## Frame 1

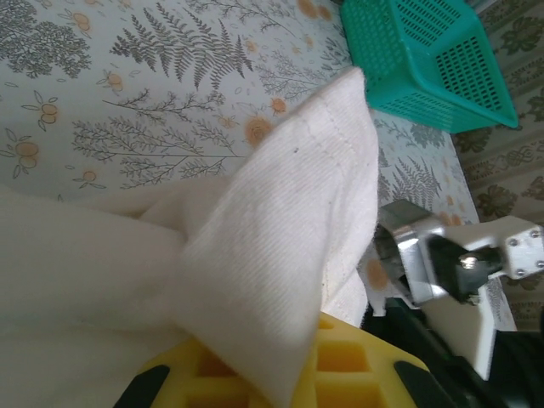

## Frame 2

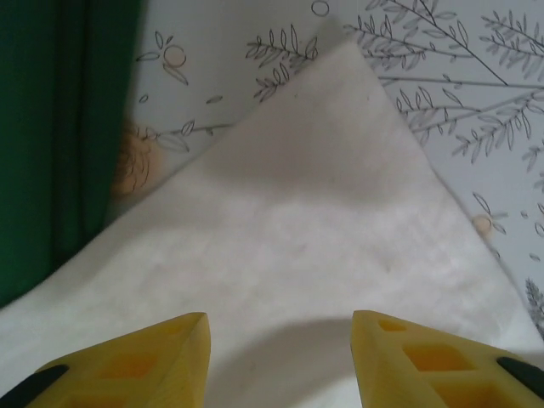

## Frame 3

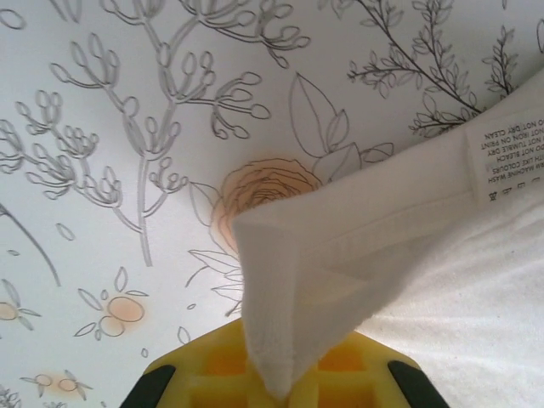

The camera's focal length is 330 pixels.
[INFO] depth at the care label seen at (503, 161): 4.3 inches
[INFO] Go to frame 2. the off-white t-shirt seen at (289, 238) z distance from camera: 5.1 inches
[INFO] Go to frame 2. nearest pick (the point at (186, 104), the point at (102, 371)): the point at (102, 371)
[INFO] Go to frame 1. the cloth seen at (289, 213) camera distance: 2.4 inches
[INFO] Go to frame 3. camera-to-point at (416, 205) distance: 4.4 inches
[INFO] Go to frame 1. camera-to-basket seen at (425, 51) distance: 27.4 inches
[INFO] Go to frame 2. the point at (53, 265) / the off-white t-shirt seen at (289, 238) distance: 3.3 inches
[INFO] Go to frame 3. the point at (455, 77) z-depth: 3.9 inches
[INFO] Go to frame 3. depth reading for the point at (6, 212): 4.1 inches
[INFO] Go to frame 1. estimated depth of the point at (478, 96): 25.2 inches
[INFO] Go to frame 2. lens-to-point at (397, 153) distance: 5.1 inches
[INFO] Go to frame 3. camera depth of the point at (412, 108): 4.0 inches
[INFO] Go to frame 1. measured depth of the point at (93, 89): 10.8 inches
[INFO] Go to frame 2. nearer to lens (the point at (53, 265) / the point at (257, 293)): the point at (53, 265)
